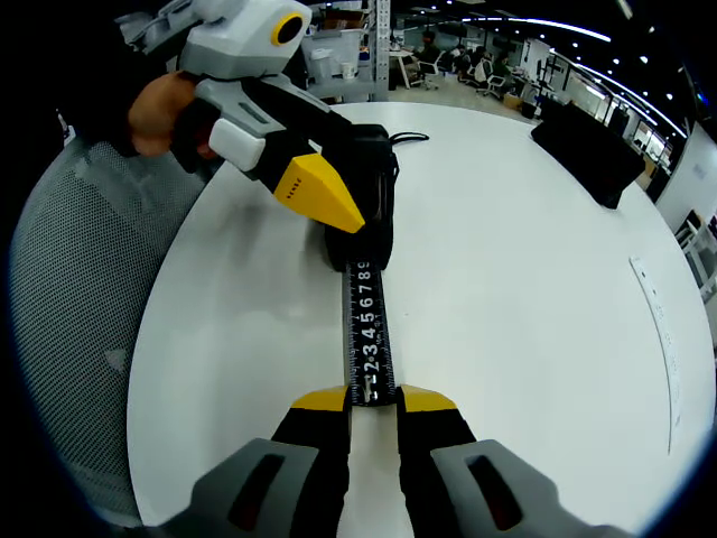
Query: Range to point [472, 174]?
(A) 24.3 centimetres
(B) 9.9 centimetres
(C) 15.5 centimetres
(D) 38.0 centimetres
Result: A
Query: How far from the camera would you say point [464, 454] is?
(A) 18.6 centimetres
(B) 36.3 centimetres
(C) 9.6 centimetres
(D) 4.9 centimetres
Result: D
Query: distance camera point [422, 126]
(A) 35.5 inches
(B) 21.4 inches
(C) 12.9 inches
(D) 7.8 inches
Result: C
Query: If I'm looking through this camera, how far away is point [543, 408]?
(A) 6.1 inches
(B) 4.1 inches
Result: B
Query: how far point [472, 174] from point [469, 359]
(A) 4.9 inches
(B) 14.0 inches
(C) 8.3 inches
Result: C
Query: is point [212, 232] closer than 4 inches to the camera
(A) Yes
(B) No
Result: B
